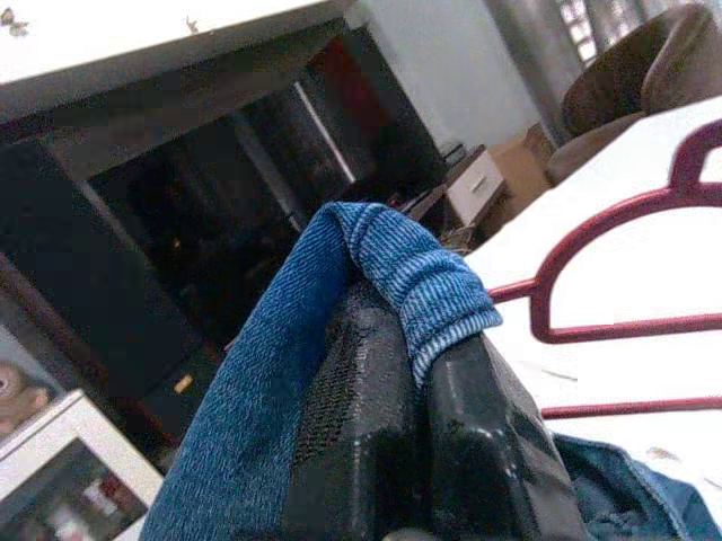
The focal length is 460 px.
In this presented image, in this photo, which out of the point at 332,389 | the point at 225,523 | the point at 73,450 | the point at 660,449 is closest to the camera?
the point at 332,389

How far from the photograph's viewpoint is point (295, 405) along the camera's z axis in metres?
0.093

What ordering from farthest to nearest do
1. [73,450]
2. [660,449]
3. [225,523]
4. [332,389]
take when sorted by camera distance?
1. [73,450]
2. [660,449]
3. [225,523]
4. [332,389]

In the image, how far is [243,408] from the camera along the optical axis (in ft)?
0.301

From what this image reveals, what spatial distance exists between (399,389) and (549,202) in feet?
2.695

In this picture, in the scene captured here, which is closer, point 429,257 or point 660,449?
point 429,257

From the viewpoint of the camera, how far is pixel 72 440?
102.3 cm

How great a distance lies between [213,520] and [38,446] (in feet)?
3.832

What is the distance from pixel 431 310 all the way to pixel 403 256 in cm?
1.3

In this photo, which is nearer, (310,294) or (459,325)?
(459,325)

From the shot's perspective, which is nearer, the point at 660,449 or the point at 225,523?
the point at 225,523

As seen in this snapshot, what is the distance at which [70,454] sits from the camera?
104.2 centimetres

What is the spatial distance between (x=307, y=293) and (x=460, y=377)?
0.132 feet

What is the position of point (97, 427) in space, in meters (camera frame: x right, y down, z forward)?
(-0.622, 0.363, 1.056)

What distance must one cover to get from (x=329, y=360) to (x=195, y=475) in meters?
0.042

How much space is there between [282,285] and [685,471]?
0.259 meters

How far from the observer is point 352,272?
0.299 ft

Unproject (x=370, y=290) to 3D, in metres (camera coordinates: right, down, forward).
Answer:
(0.001, 0.004, 0.088)

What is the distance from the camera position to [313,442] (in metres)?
0.060

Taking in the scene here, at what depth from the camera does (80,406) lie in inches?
40.93

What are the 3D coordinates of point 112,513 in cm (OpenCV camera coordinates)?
(-61.8, 59.1, 111.2)

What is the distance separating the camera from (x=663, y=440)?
26.7cm

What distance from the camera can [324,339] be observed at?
9.4 centimetres
